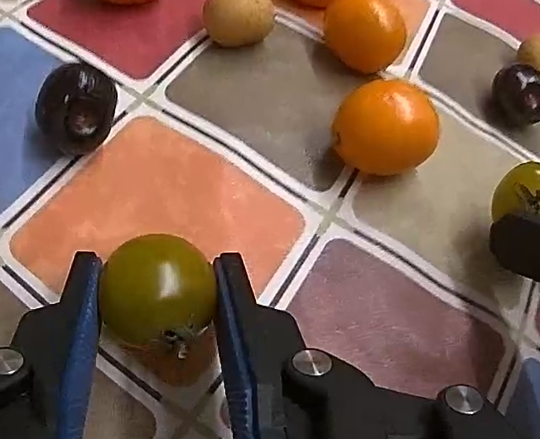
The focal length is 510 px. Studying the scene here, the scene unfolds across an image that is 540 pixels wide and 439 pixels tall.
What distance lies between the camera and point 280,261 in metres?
0.148

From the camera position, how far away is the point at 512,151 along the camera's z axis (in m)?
0.191

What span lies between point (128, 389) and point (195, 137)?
83 millimetres

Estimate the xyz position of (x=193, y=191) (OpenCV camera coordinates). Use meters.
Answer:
(-0.023, -0.008, 0.154)

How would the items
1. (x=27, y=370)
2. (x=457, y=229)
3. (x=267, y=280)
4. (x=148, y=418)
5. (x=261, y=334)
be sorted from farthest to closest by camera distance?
(x=457, y=229) > (x=267, y=280) > (x=148, y=418) > (x=261, y=334) > (x=27, y=370)

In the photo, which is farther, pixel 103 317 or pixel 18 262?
pixel 18 262

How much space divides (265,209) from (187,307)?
58mm

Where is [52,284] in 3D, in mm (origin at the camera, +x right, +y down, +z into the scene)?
(-58, 19, 130)

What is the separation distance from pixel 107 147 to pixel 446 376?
127 mm

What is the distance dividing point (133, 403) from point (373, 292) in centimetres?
7.4

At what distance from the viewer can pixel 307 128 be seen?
0.576 feet

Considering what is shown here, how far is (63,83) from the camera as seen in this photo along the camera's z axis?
135 millimetres

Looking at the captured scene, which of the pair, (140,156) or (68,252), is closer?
(68,252)

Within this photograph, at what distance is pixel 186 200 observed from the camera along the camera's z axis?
0.152m

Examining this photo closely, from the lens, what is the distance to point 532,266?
0.446 feet

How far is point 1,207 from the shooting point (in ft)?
0.451

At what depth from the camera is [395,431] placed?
0.076 meters

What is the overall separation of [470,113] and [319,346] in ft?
0.389

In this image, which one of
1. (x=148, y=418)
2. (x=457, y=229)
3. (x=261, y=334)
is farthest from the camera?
(x=457, y=229)

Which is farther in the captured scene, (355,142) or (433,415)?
(355,142)

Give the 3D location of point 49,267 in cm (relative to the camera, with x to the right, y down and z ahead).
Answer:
(-6.1, 1.5, 13.2)

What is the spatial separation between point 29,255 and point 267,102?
0.097 metres

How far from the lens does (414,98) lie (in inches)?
6.16
